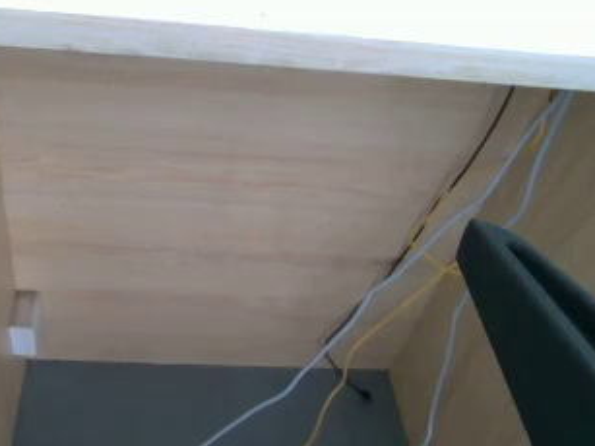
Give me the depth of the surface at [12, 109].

Maybe 83.0 cm.

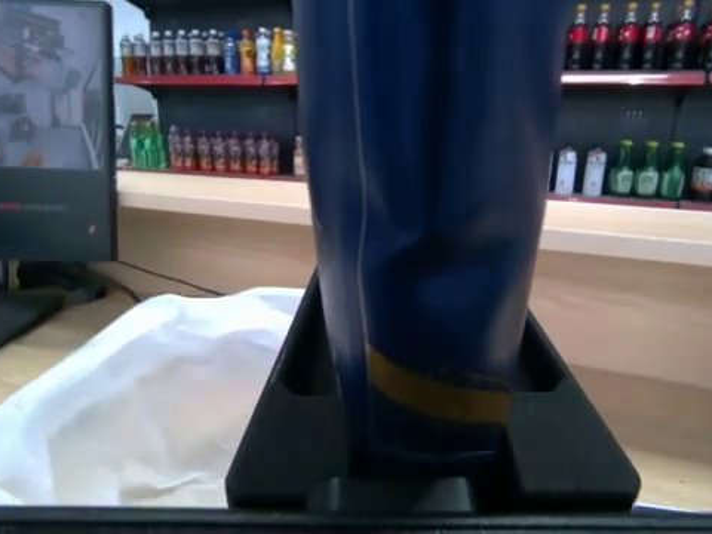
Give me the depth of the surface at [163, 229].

Maybe 66.4 cm.

